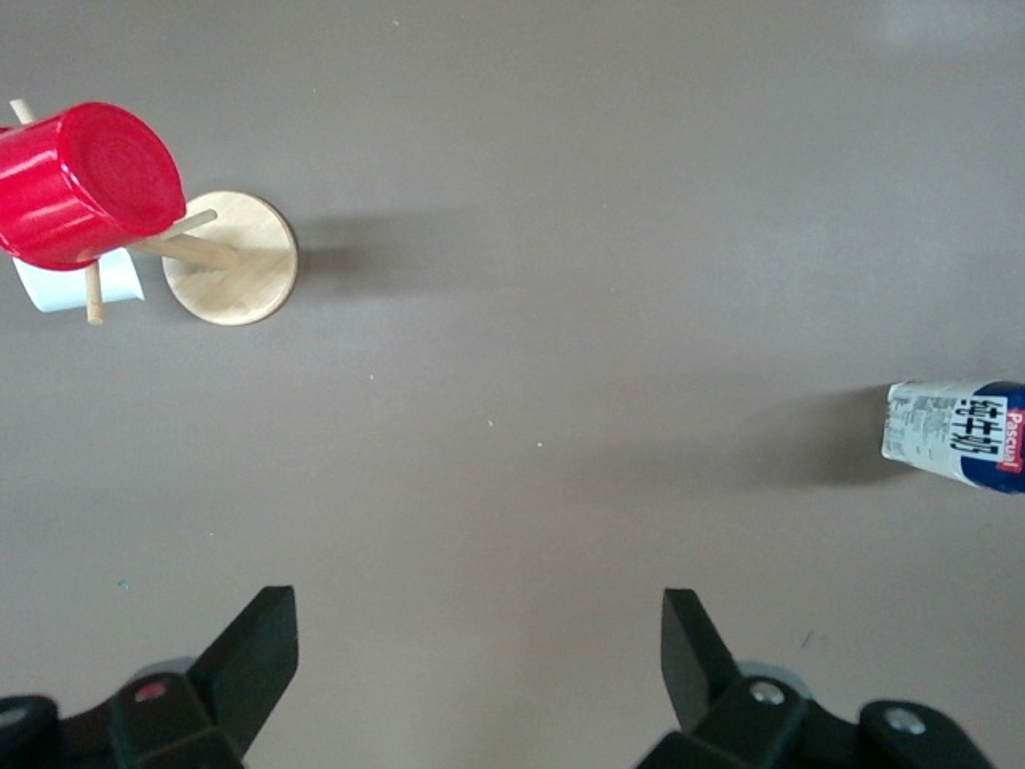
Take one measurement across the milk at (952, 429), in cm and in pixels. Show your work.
Real span ≈ 8.4 cm
Edge pixels: (952, 382), (952, 478)
Span in pixels = 478 - 382 = 96 px
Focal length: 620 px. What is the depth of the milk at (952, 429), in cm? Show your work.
Depth = focal length · real span / span in pixels = 620 · 8.4 / 96 = 54.2 cm
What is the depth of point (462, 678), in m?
0.640
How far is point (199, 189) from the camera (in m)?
0.589
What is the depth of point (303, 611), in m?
0.632
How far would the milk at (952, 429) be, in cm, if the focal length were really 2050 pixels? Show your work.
Depth = focal length · real span / span in pixels = 2050 · 8.4 / 96 = 179.4 cm
